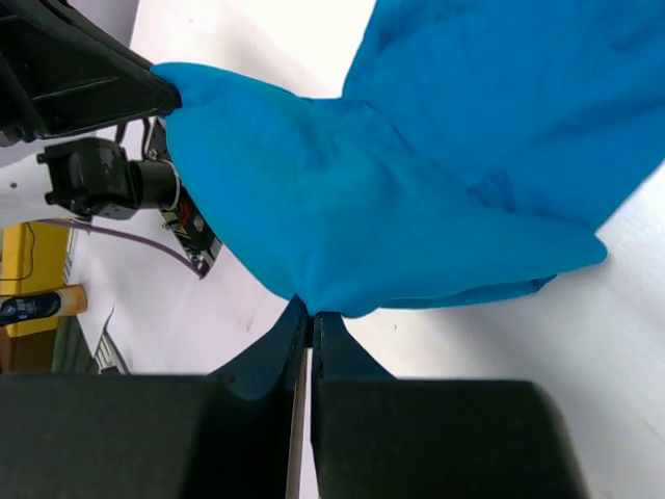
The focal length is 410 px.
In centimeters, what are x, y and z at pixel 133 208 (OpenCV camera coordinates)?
(-24.0, -5.7, 48.8)

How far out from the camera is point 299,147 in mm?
204

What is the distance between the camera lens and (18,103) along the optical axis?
0.23 metres

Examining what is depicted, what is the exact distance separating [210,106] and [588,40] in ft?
0.70

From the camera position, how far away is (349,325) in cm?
37.3

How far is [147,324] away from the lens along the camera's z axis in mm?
686

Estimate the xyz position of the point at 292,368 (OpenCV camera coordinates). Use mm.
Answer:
(-8, 22, 80)

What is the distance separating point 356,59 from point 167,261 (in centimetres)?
41.7

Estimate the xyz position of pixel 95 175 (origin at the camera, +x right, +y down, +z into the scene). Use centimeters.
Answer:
(-25.9, -8.8, 43.8)

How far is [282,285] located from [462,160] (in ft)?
0.58

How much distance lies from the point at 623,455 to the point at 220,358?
0.43 metres

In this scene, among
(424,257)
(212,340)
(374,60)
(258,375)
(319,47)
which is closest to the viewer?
(258,375)

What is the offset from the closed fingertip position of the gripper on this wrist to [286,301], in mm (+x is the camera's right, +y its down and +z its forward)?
(-42, 31, 275)

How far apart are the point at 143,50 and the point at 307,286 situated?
612 millimetres

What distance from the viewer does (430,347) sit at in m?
0.32

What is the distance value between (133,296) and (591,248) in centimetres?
70.1

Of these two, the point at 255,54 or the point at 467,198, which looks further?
the point at 255,54

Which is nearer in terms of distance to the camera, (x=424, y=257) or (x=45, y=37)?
(x=424, y=257)

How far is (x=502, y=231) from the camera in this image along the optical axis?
215mm

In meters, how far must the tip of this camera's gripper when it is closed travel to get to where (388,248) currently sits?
0.04

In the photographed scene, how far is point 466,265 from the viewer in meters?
0.19

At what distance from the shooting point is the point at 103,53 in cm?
22.6

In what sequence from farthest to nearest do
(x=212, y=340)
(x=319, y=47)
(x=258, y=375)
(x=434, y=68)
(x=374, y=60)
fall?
1. (x=212, y=340)
2. (x=319, y=47)
3. (x=374, y=60)
4. (x=434, y=68)
5. (x=258, y=375)

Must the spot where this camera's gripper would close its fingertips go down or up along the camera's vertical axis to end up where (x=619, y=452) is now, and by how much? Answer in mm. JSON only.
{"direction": "down", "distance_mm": 100}

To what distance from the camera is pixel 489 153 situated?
0.867 ft

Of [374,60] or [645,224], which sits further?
[374,60]

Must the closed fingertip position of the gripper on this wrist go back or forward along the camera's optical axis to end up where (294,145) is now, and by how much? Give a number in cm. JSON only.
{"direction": "forward", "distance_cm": 5.5}
